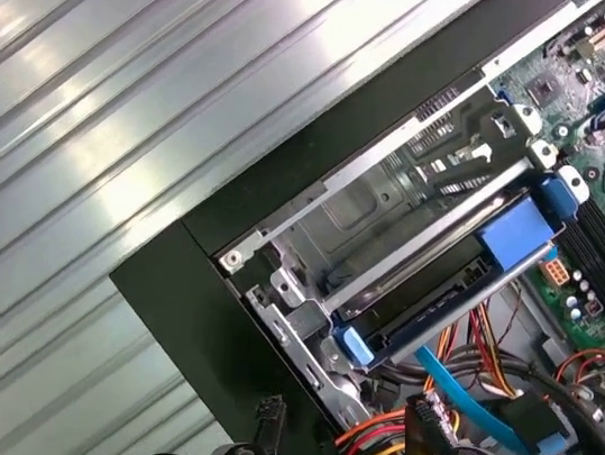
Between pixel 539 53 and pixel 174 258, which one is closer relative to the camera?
pixel 174 258

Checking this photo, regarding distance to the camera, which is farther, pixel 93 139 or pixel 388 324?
pixel 93 139

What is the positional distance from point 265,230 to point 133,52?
0.786 feet

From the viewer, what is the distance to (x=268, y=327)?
17.5cm

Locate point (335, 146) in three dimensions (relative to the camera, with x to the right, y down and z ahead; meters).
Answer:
(0.012, -0.030, 0.167)

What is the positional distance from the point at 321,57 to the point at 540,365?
29.1 cm

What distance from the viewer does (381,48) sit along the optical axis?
34.1cm

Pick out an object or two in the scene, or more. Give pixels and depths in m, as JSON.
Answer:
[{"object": "disk", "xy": [514, 239], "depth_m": 0.184}]

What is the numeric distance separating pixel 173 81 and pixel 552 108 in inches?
11.10

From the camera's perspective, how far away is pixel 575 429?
0.853 ft

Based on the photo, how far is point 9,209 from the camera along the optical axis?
0.34m

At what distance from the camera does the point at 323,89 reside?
1.117 feet

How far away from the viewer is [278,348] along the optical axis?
6.86 inches

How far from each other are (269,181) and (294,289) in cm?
4.7

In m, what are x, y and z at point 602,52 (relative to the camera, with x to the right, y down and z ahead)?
(0.219, -0.128, 0.323)

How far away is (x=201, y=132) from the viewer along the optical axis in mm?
339

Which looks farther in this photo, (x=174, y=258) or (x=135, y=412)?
(x=135, y=412)

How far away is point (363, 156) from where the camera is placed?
173 mm
